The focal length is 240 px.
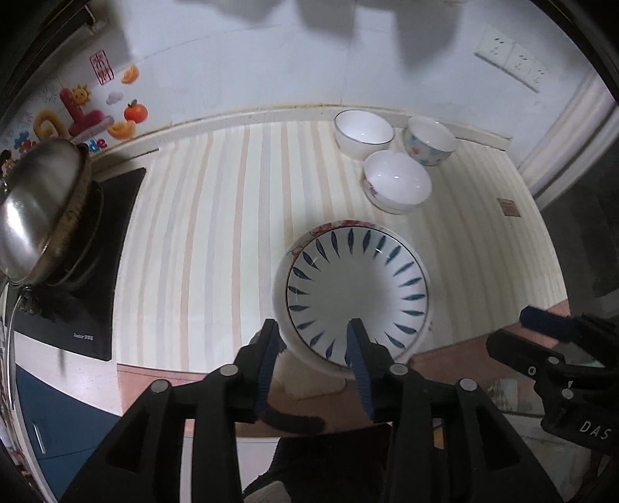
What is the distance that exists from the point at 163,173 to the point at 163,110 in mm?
141

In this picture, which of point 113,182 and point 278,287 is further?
point 113,182

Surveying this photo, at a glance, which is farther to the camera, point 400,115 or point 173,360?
point 400,115

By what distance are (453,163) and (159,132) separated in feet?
2.164

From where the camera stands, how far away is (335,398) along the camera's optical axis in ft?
0.877

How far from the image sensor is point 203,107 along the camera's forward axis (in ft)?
1.238

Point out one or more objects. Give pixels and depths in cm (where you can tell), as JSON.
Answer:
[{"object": "blue-patterned bowl", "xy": [430, 141]}, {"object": "plain white bowl", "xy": [364, 130], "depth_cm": 42.2}, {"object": "steel pan", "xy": [43, 205]}, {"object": "black hob", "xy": [97, 271]}, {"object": "flowered bowl", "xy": [397, 182], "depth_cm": 37.2}, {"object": "flower-rimmed plate", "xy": [341, 224], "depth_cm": 30.9}]

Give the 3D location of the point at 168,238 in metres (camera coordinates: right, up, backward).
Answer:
(-0.232, 0.037, -0.341)

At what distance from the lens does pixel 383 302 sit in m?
0.295

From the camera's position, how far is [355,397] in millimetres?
269

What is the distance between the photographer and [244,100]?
38.4cm

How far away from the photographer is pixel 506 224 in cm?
38.3

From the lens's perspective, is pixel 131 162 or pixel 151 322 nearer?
pixel 151 322

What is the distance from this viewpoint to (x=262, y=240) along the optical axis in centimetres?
34.5

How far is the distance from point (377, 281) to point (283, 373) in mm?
171

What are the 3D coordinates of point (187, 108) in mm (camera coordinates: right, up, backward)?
(-252, 314, -367)

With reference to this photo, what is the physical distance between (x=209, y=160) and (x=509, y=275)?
0.623m

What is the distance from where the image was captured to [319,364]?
0.246 meters
